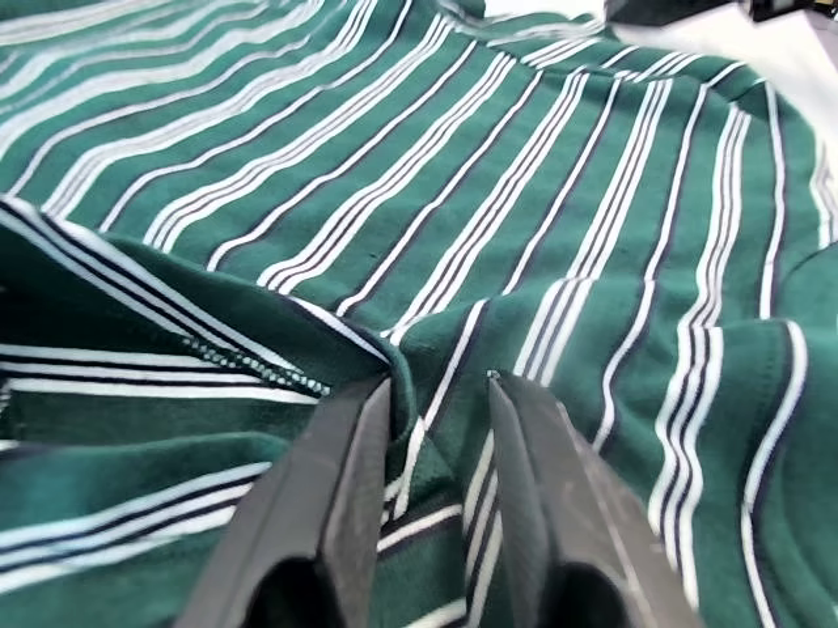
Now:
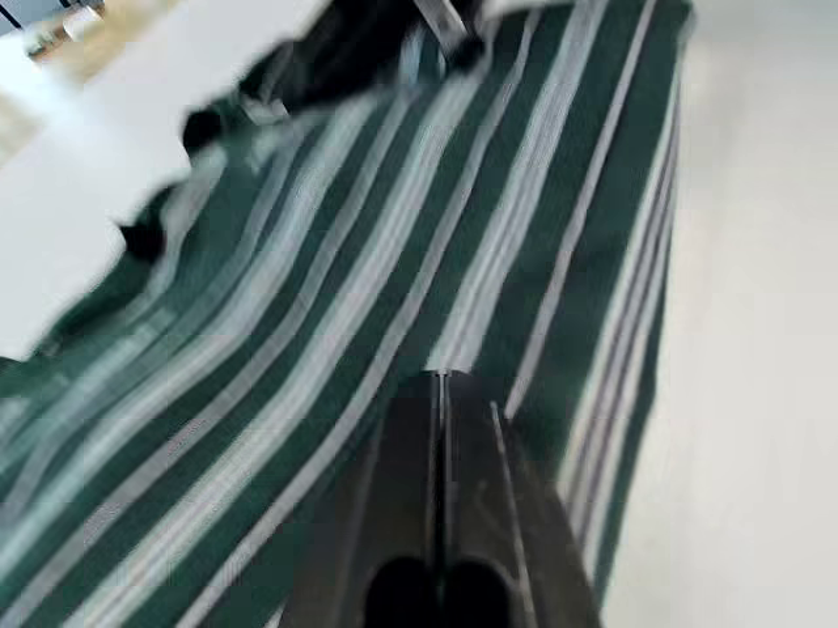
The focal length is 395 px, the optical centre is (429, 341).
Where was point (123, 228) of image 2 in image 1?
out of view
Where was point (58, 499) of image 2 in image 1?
out of view
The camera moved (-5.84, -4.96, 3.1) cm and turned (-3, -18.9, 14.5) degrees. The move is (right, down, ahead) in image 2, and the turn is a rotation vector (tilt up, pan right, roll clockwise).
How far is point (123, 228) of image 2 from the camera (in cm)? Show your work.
Same point in image 1: out of view, so can't triangulate
Depth ≈ 25.6 cm
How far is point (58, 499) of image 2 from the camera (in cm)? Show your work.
Same point in image 1: out of view, so can't triangulate
Depth ≈ 13.8 cm
